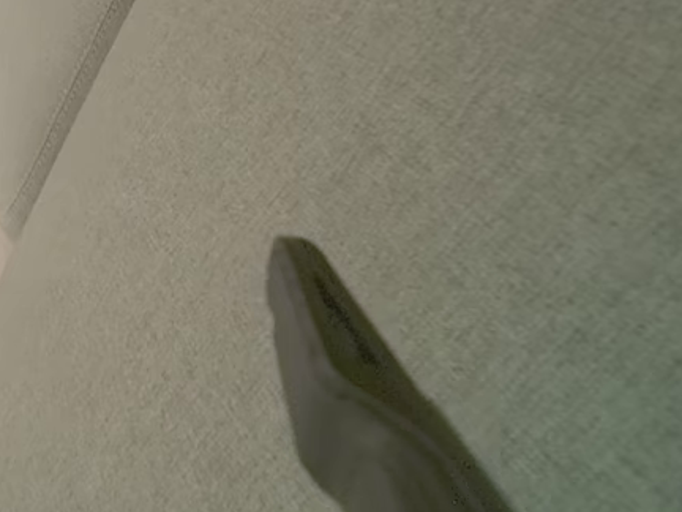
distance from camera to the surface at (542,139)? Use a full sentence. From the lens, the surface at (542,139) is about 0.17 meters away.
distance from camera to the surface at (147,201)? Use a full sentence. From the lens, the surface at (147,201) is about 0.29 meters away.
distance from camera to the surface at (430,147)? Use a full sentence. From the lens, the surface at (430,147) is about 0.19 meters away.
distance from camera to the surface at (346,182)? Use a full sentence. From the lens, the surface at (346,182) is about 0.21 meters away.
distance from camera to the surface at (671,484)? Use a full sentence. From the lens, the surface at (671,484) is about 0.14 meters away.
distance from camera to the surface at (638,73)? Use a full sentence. From the lens, the surface at (638,73) is about 0.16 meters away.
